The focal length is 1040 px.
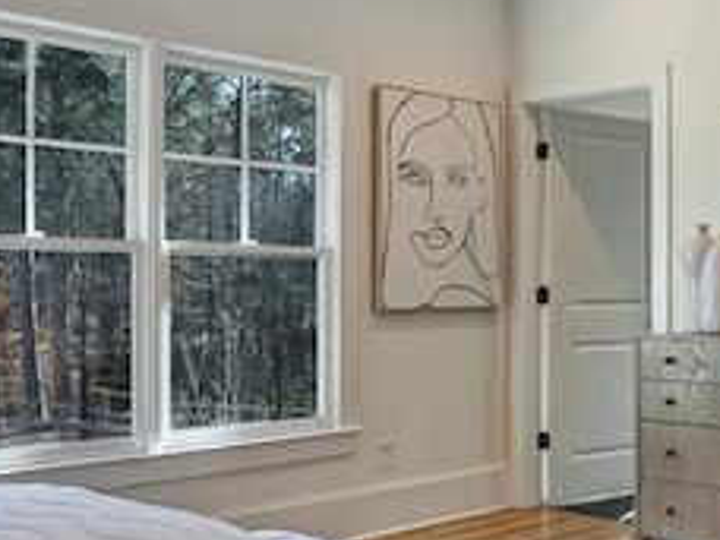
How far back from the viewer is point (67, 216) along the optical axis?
4.05m

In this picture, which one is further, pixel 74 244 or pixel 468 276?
pixel 468 276

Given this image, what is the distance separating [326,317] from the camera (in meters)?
4.64

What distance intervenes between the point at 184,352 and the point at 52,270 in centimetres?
57

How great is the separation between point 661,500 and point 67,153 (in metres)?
2.53

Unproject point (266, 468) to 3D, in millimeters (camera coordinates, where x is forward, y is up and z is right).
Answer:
(4378, -801, -341)

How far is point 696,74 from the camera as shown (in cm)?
431

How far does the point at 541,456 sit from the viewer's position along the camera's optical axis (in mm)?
5144

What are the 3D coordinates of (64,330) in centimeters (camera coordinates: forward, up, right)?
(403, -22, -99)

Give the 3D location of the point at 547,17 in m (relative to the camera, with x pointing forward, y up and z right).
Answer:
(5.01, 1.22, 0.92)

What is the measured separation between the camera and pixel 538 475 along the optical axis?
5146 millimetres

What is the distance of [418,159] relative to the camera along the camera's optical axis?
482 cm

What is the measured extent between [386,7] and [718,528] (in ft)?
8.77

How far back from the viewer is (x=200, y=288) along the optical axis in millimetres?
4346

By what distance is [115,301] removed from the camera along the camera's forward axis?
414 centimetres

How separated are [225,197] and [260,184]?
6.5 inches

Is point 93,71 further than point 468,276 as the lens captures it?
No

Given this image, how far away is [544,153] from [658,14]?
94 centimetres

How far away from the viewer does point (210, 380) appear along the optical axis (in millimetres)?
4346

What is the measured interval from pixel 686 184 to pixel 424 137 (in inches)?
48.2
